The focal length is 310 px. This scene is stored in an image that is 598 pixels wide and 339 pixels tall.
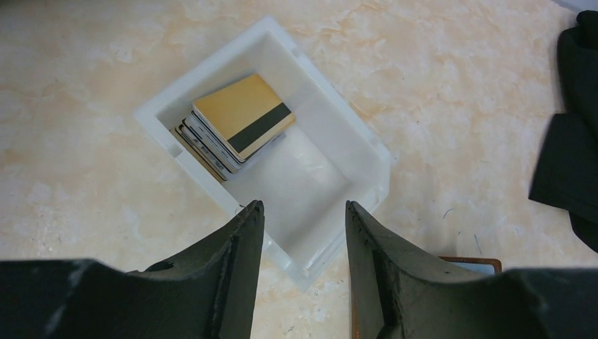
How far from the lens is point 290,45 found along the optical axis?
22.4cm

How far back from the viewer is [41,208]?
0.229 meters

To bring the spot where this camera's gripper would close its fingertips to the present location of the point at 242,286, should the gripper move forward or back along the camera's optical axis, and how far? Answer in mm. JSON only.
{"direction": "back", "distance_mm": 50}

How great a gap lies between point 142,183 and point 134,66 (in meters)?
0.102

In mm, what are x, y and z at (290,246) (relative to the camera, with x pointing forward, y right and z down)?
(283, -13, 71)

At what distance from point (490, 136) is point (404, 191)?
5.87 inches

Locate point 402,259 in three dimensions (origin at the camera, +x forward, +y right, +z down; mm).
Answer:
(79, 25, 23)

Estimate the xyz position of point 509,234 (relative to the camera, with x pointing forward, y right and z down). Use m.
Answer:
(0.368, 0.251, 0.080)

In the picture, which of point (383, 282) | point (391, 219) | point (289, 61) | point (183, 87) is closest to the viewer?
point (383, 282)

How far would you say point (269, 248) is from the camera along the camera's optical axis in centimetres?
20.0

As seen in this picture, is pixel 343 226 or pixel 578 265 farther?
pixel 578 265

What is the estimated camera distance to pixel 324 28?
0.324m

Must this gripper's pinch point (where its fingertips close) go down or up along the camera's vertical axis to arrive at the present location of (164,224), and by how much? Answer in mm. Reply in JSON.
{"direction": "down", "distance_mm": 27}

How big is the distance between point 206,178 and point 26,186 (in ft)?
0.496

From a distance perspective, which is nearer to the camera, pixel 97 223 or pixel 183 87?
pixel 183 87

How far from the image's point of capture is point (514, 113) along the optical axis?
15.65 inches

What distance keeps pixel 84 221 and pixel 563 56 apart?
0.607 metres

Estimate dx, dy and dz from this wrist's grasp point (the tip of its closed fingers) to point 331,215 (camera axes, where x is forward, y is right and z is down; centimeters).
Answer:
(13.7, 2.5, 2.4)

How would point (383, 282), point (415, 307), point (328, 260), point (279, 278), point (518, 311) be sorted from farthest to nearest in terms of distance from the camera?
point (279, 278) > point (328, 260) > point (383, 282) > point (415, 307) > point (518, 311)

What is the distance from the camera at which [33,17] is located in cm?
24.3

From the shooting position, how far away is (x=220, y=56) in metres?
0.206

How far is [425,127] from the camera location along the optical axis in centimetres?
34.9

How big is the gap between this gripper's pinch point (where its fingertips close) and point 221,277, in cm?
7.7

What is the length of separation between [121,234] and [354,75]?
0.266 m

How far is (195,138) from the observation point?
22.4 centimetres

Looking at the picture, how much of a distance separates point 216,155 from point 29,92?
0.517 ft

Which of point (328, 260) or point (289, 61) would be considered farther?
point (328, 260)
